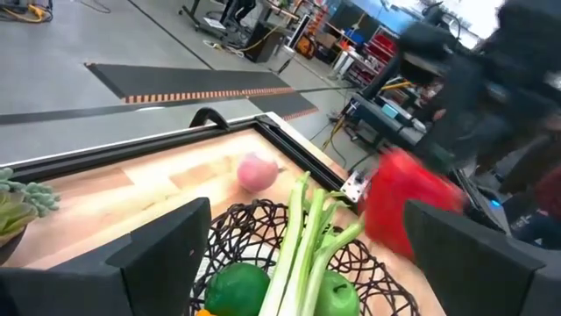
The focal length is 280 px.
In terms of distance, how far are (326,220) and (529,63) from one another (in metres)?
0.262

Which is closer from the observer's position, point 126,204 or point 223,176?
point 126,204

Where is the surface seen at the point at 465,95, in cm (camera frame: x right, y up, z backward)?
(13.8, 4.9, -21.1)

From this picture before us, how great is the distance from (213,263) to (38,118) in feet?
5.450

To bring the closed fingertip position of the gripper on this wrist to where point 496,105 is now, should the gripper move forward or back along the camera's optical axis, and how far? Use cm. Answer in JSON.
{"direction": "forward", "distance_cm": 9.2}

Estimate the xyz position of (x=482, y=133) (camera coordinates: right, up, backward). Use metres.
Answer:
(0.144, 0.020, -0.202)

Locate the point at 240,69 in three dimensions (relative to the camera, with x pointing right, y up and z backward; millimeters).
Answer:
(-526, 1134, -3529)

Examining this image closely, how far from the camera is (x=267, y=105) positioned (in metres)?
3.087

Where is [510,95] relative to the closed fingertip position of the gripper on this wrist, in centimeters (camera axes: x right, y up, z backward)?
(15.0, 6.5, -8.7)

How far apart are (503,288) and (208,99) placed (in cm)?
260.6

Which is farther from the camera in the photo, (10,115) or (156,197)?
(10,115)

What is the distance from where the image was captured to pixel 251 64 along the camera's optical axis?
3917 millimetres

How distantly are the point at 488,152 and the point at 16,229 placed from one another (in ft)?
1.311

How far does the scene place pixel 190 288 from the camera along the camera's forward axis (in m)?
0.090

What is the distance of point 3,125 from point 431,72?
1811mm

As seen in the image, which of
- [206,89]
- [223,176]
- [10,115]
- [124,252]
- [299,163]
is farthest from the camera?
[206,89]

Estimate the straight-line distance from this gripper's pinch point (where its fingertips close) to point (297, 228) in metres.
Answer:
0.242

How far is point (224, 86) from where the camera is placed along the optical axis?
2.899 meters

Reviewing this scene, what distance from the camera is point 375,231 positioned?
0.229m

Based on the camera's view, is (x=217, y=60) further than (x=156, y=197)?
Yes

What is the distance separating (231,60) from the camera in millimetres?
3652

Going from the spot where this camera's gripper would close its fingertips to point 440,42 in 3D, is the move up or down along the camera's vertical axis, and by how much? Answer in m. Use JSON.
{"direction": "up", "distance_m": 0.120}

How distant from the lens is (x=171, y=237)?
7.6 cm

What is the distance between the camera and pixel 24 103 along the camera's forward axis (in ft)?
4.897

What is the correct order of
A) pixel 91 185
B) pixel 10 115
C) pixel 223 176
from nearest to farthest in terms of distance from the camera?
pixel 91 185 < pixel 223 176 < pixel 10 115

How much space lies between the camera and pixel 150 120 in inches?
74.97

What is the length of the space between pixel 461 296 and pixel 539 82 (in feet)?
0.618
